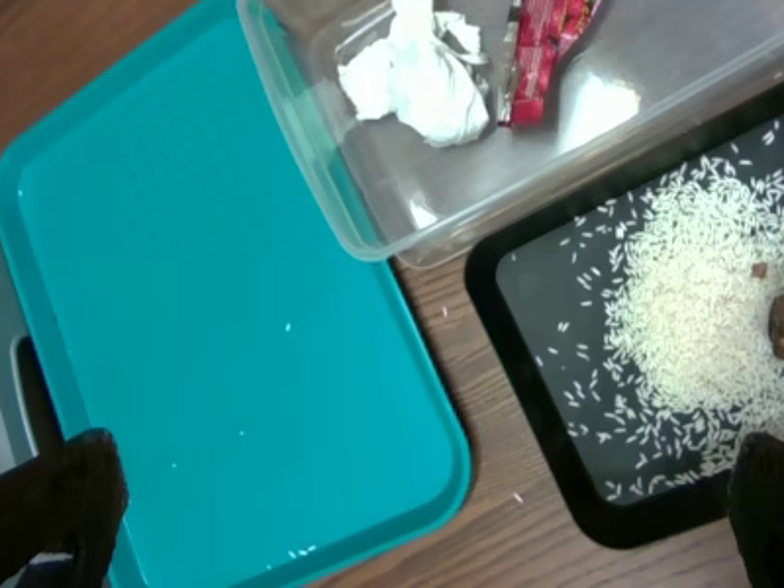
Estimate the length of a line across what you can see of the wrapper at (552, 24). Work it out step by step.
True span ≈ 4.4 cm
Edges: (512, 16), (585, 32)
Apparent span = sqrt((585 - 512)^2 + (32 - 16)^2) = 75 px
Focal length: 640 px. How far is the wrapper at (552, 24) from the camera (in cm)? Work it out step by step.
Distance = focal length * true span / apparent span = 640 * 4.4 / 75 = 37.5 cm
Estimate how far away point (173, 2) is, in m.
0.51
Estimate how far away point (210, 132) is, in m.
0.49
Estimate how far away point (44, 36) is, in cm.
55.3
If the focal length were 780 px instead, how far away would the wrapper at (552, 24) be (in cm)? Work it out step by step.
Distance = focal length * true span / apparent span = 780 * 4.4 / 75 = 45.8 cm
